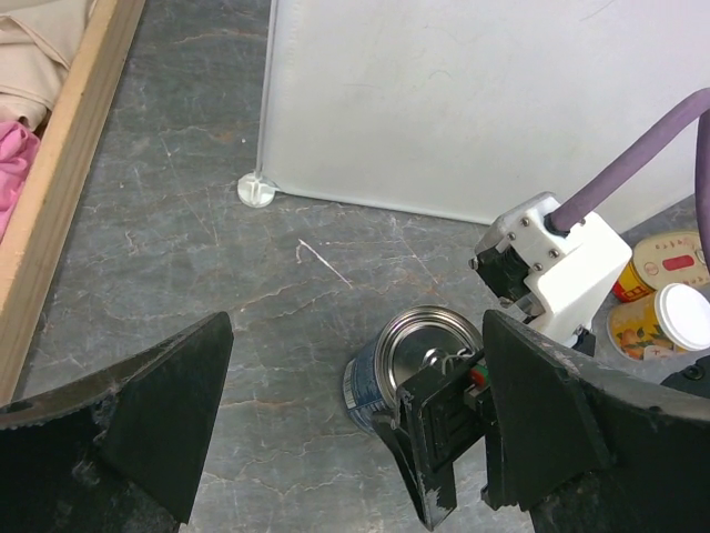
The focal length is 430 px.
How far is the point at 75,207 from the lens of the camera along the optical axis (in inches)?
14.47

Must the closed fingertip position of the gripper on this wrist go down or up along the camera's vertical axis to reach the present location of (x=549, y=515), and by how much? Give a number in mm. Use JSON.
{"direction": "down", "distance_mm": 37}

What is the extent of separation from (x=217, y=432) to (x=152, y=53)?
38.8cm

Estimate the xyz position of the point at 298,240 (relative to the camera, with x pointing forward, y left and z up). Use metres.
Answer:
(0.415, 0.060, 0.024)

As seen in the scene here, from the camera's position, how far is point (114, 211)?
37.9cm

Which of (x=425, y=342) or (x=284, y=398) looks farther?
(x=284, y=398)

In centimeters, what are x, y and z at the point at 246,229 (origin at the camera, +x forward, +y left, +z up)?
(40.5, 10.8, 3.4)

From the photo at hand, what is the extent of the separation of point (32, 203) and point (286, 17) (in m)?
0.230

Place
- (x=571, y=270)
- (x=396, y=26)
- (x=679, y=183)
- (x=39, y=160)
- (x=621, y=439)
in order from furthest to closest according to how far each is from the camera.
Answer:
1. (x=679, y=183)
2. (x=39, y=160)
3. (x=396, y=26)
4. (x=571, y=270)
5. (x=621, y=439)

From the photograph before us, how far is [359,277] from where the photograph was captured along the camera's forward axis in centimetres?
41.7

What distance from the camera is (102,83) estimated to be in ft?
1.286

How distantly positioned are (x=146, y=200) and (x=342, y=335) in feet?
0.707

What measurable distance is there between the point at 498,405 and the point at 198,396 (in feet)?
0.285

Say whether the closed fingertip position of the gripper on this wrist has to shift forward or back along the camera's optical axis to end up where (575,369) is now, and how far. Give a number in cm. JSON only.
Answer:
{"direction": "back", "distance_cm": 5.7}

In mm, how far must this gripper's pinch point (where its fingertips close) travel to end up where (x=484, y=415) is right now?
85

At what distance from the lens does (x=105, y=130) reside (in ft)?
1.332

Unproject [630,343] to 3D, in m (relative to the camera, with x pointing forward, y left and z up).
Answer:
(0.446, -0.279, -0.081)

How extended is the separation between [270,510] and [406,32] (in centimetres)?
34.4

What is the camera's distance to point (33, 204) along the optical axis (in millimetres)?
313

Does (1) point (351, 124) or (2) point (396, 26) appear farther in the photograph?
(1) point (351, 124)

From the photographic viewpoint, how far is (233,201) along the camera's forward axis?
1.354ft

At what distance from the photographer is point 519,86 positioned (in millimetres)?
294

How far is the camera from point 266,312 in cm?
38.1

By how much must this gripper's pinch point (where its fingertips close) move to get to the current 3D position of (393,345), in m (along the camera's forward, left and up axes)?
(0.136, -0.023, -0.033)

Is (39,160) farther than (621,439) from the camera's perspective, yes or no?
Yes

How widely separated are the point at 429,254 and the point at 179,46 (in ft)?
1.153

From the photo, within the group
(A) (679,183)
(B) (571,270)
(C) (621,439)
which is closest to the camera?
(C) (621,439)
